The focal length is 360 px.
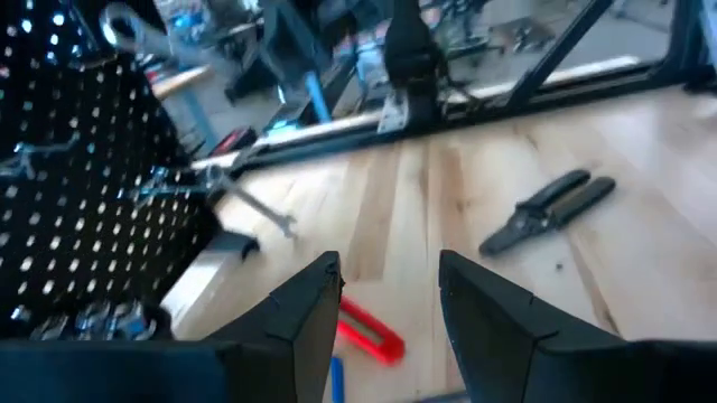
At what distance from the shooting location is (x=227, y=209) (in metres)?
0.587

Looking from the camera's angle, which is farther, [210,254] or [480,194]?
[210,254]

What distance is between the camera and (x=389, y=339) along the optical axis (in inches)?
11.04

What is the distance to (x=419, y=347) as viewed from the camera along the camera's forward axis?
0.908 ft

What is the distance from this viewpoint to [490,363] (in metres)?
0.074

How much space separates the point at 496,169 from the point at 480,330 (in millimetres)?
412

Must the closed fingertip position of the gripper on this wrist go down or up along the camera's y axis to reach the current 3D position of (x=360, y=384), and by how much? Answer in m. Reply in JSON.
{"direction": "down", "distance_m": 0.113}

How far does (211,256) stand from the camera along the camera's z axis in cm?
47.8

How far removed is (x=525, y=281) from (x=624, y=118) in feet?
1.071

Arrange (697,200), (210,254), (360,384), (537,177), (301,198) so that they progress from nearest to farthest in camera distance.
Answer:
1. (360,384)
2. (697,200)
3. (537,177)
4. (210,254)
5. (301,198)

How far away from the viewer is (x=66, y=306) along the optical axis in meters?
0.306

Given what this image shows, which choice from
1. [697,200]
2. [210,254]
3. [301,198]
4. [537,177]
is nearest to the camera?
[697,200]

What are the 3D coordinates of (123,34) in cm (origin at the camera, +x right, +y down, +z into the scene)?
(-18.5, -13.3, 28.1)

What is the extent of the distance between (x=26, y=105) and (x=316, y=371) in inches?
14.03

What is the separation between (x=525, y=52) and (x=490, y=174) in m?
3.437

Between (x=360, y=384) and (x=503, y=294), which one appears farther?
(x=360, y=384)

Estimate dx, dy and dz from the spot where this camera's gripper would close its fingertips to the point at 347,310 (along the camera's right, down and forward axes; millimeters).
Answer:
(-22, 75, 210)

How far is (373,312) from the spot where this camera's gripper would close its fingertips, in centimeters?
22.3

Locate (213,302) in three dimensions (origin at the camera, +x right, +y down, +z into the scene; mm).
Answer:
(-162, 108, 396)

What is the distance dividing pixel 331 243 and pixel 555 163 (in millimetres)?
283

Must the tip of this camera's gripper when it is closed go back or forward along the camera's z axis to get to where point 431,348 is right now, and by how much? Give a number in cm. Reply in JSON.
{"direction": "forward", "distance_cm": 16.3}

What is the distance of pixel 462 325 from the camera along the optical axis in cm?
8.7

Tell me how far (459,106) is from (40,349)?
63.6 cm

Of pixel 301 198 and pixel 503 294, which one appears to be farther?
pixel 301 198

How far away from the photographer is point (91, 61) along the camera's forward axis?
30.2cm

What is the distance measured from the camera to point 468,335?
3.28 inches

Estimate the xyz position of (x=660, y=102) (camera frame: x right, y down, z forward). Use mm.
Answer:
(401, -137, 480)
